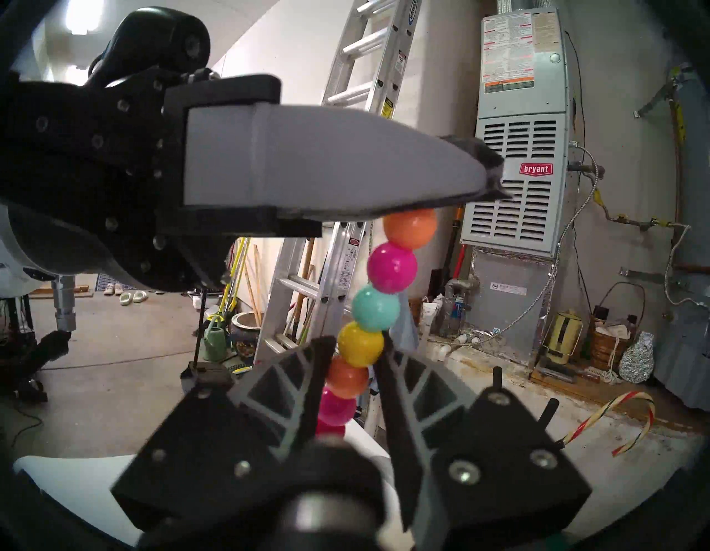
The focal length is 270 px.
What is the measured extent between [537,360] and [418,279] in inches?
26.95

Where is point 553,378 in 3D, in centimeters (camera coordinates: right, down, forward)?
(75.3, 40.2, 88.6)

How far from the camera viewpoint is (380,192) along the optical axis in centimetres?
6.8

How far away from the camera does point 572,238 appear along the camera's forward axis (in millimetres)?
1346

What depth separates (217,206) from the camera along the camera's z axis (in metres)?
0.067

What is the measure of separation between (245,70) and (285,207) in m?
3.418

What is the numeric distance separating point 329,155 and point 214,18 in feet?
12.664

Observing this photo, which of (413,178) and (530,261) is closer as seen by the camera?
(413,178)

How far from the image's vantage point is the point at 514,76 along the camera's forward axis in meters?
0.902

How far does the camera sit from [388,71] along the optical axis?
1.049m

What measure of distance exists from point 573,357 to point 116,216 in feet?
5.046

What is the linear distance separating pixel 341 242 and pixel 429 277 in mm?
722

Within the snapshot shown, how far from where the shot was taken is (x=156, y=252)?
83 millimetres

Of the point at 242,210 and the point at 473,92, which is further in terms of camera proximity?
the point at 473,92

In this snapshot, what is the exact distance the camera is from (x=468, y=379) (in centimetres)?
105.1

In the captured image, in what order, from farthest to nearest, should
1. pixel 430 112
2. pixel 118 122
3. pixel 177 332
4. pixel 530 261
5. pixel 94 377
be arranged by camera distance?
pixel 177 332
pixel 94 377
pixel 430 112
pixel 530 261
pixel 118 122

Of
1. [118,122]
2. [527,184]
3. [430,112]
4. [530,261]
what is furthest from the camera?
[430,112]

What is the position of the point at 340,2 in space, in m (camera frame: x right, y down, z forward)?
(-0.066, -1.799, 1.518)

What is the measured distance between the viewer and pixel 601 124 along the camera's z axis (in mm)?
1189

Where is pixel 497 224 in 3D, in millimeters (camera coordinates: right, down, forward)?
(562, -175, 994)

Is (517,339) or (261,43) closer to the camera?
(517,339)

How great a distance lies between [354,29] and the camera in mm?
1294

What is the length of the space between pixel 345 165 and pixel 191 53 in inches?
3.67
